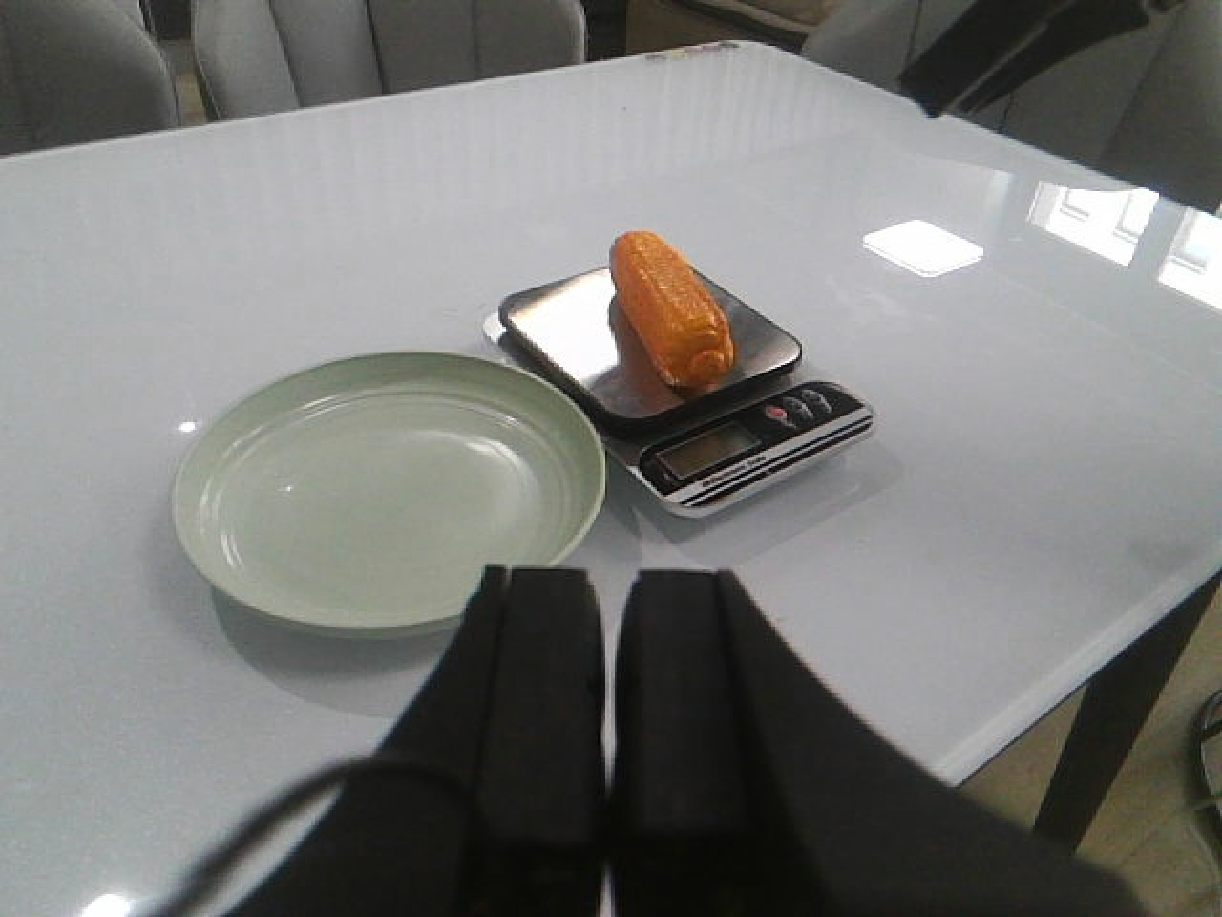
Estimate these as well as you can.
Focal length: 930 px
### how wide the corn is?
Approx. 44 millimeters.

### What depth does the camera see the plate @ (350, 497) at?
Approx. 457 millimeters.

